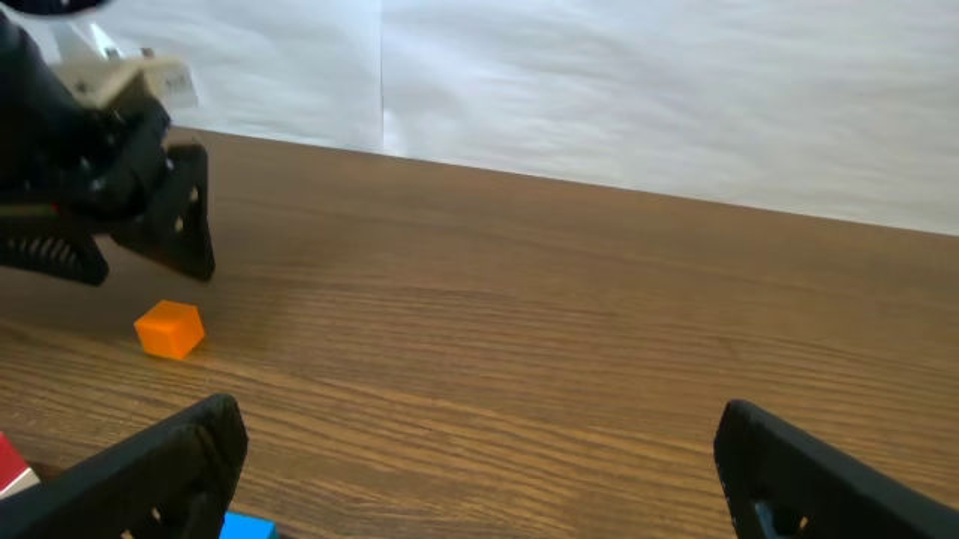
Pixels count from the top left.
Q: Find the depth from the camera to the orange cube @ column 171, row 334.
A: around 12.5 in
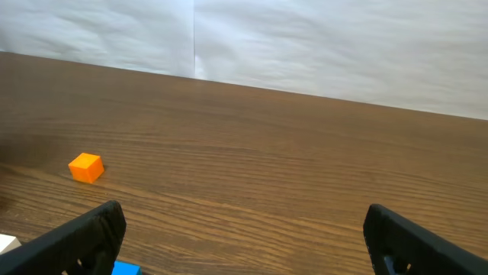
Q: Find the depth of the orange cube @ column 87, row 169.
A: around 12.4 in
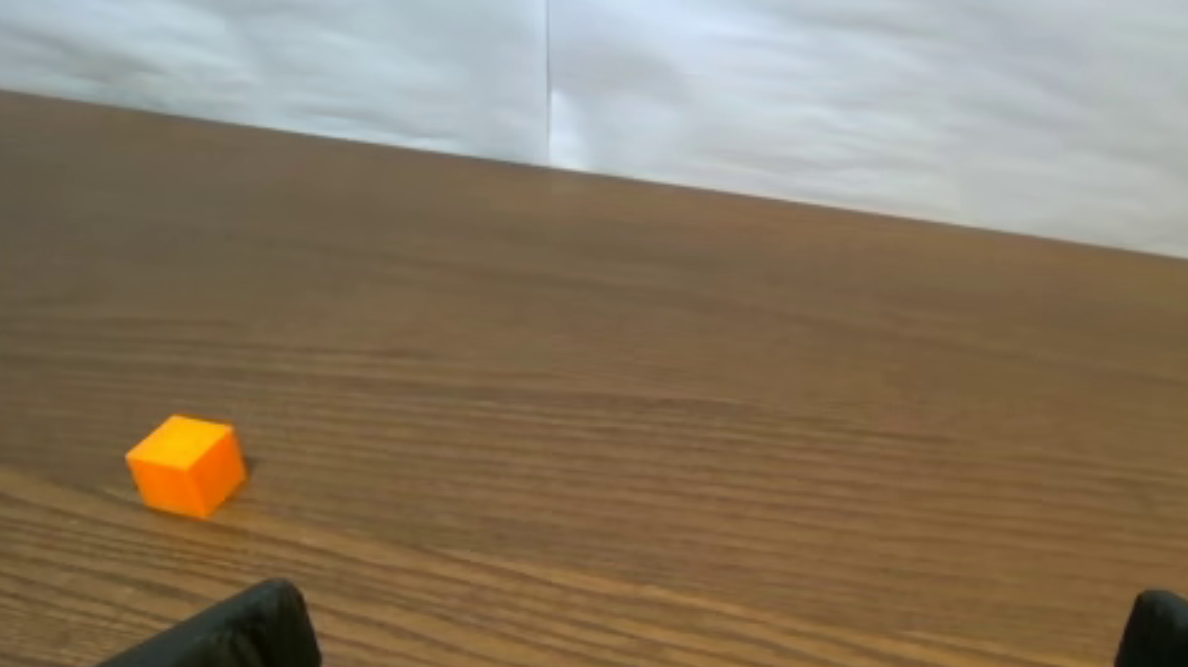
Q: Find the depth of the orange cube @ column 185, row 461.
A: around 12.5 in
